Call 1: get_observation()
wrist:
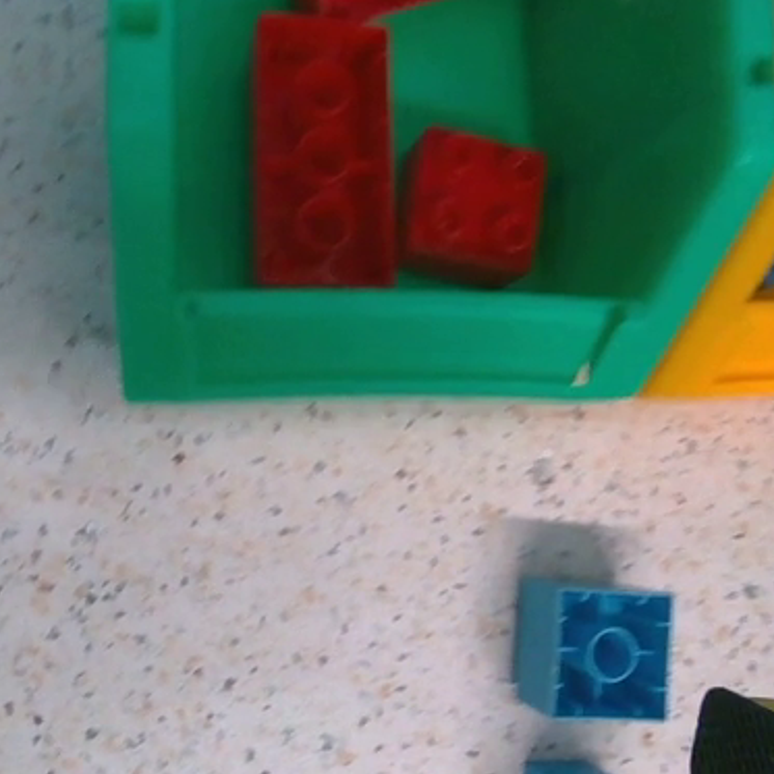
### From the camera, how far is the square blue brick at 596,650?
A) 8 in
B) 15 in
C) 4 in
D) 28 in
A)

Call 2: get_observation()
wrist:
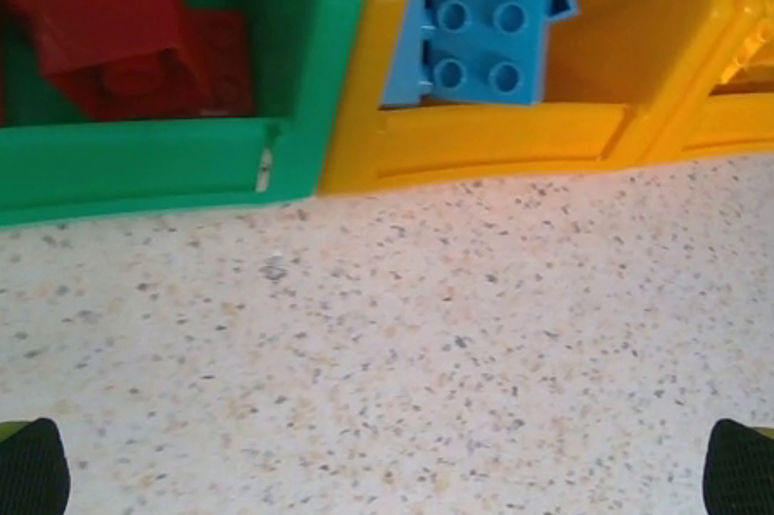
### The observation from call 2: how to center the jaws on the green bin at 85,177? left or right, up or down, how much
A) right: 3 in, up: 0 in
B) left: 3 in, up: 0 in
B)

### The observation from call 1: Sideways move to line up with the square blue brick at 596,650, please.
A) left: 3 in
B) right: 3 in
B)

